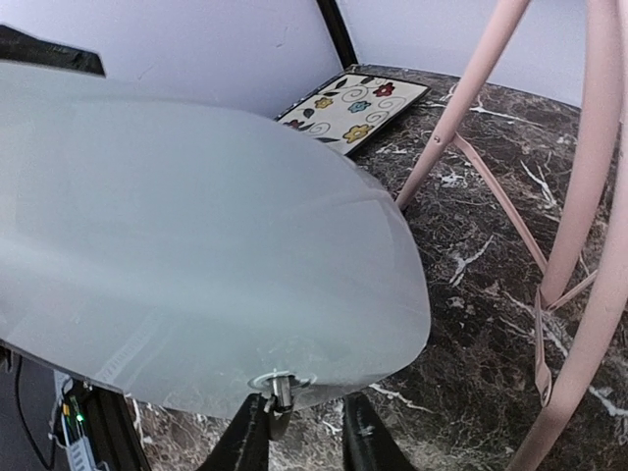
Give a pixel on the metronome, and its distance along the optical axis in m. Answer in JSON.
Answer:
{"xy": [197, 236], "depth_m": 0.071}

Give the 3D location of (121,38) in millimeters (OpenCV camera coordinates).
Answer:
(-312, -335, 444)

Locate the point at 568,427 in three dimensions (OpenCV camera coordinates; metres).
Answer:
(0.194, 0.140, 0.166)

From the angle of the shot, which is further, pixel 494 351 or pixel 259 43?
pixel 259 43

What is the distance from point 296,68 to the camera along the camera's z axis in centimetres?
67.4

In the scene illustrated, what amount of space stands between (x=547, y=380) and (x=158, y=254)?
5.53 inches

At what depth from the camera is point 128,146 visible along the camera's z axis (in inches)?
2.89

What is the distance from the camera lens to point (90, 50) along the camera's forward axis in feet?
1.384

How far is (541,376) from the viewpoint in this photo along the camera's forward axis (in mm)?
109

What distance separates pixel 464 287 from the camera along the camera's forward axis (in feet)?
0.913

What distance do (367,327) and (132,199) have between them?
0.219ft

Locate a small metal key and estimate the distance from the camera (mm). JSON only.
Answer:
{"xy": [280, 388], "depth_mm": 90}

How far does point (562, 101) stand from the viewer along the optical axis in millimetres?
394

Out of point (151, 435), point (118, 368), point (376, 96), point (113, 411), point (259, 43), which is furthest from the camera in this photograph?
point (259, 43)

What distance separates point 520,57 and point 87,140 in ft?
1.906

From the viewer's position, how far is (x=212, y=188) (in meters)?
0.080

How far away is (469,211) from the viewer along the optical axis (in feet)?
1.074

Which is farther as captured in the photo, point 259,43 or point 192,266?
point 259,43

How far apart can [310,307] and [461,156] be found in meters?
0.378

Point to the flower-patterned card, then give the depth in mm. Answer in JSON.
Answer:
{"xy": [353, 107], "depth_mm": 536}
